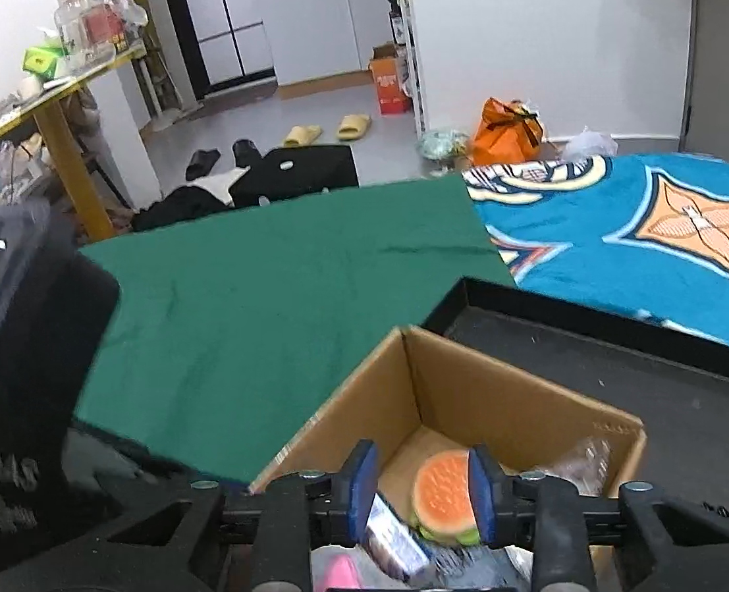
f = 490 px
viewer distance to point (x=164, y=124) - 2885 millimeters.
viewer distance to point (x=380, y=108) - 2104 millimeters.
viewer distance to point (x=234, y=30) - 2836 millimeters.
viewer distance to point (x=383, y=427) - 301 millimeters.
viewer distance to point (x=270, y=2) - 2319 millimeters.
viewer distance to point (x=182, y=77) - 2978 millimeters.
